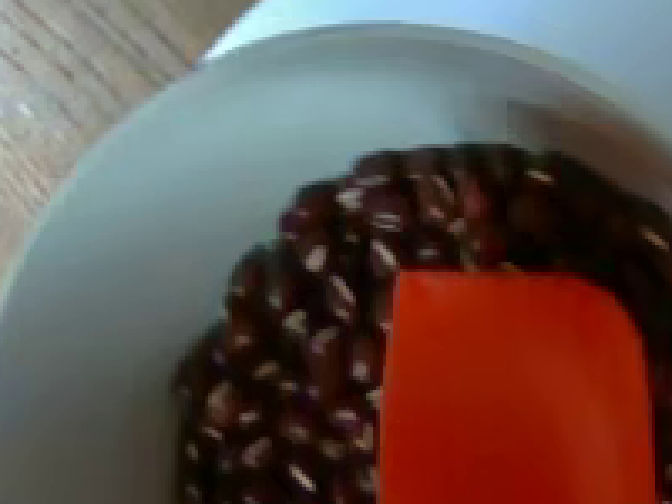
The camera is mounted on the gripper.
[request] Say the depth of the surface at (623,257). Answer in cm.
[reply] 15.2cm from the camera.
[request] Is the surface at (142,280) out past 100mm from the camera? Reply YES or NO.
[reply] YES
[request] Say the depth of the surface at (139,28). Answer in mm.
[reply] I'd estimate 242mm.
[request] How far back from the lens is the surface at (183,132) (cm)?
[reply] I'd estimate 15.0cm.
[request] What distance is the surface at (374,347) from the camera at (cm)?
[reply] 16.6cm from the camera.
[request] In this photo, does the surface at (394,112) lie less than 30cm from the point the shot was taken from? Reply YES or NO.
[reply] YES
